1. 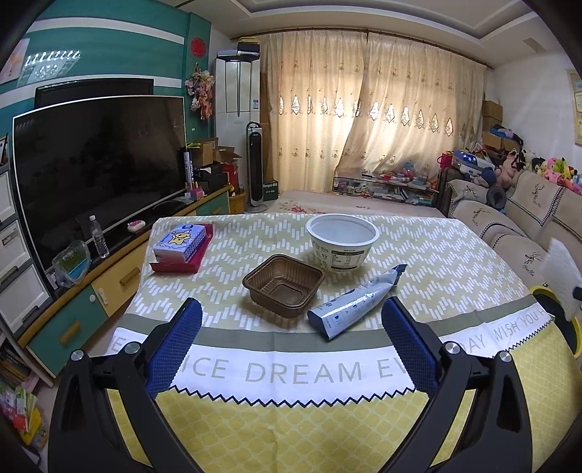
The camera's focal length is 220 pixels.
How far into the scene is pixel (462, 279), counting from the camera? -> Around 25.6 cm
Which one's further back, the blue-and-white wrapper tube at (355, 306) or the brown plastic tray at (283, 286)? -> The brown plastic tray
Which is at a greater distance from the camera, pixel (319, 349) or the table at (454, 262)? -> The table at (454, 262)
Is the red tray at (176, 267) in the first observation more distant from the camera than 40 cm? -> No
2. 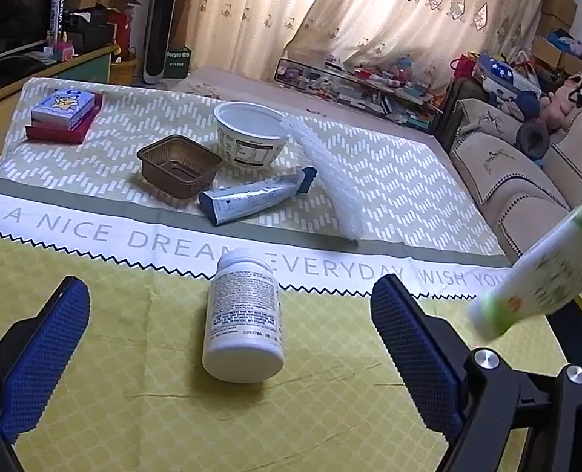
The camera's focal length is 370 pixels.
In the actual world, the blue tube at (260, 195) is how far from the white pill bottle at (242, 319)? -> Around 16.6 cm
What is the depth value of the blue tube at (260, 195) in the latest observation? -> Around 34.8 cm
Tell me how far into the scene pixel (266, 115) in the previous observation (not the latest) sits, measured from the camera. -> Around 248.1 cm
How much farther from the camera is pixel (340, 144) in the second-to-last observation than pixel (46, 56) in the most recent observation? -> 120.6 cm
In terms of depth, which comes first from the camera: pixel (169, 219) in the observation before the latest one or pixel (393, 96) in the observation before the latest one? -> Pixel (169, 219) in the observation before the latest one
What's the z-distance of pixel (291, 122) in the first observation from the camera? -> Around 252.5 cm
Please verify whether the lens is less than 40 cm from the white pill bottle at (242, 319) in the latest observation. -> Yes
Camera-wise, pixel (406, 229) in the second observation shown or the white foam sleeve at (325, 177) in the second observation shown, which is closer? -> The white foam sleeve at (325, 177) in the second observation shown
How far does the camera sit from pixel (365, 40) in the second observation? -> Around 262.8 cm
